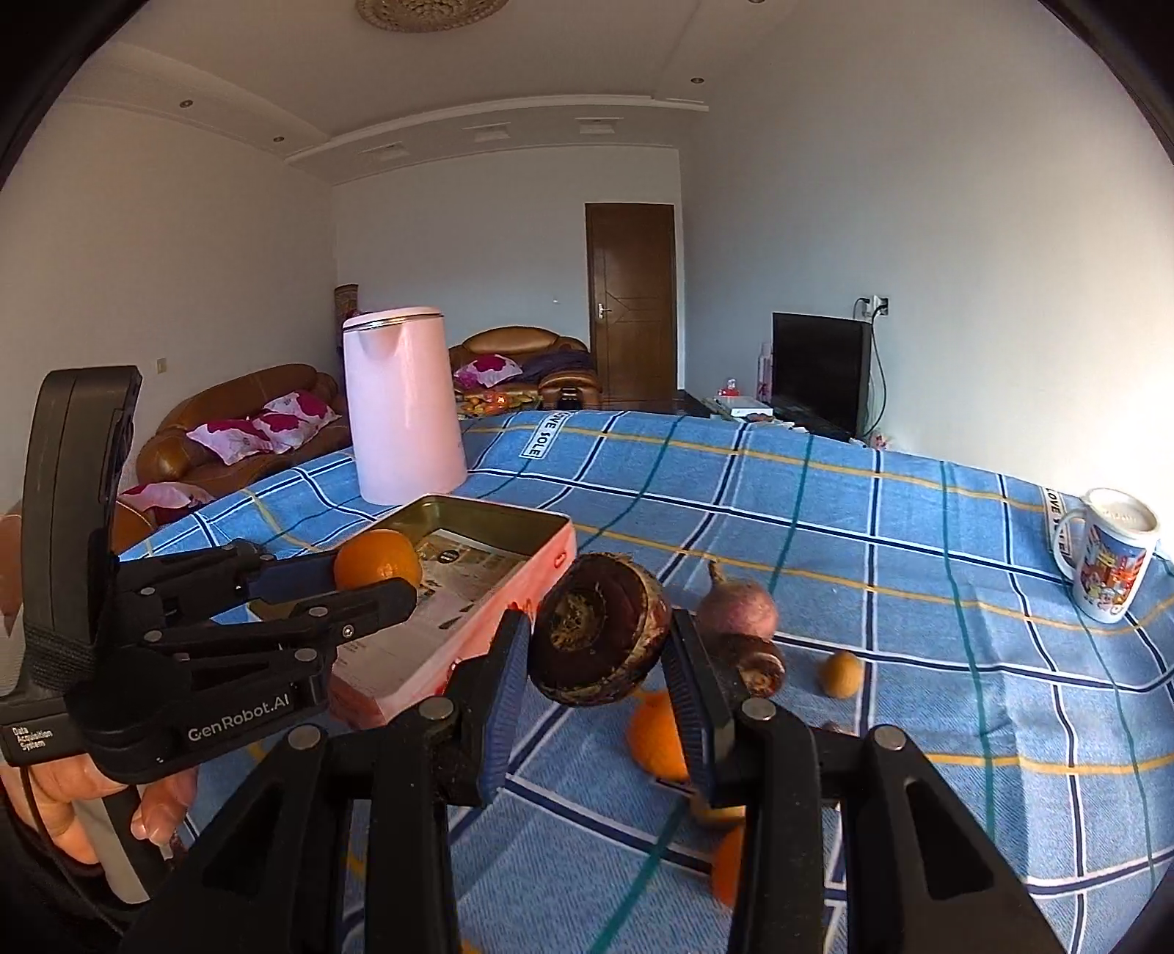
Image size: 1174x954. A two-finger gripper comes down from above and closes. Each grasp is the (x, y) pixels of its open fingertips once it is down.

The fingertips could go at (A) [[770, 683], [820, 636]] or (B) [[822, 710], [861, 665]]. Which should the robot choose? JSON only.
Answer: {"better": "B", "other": "misses"}

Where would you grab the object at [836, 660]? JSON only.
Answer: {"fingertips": [[801, 711], [869, 658]]}

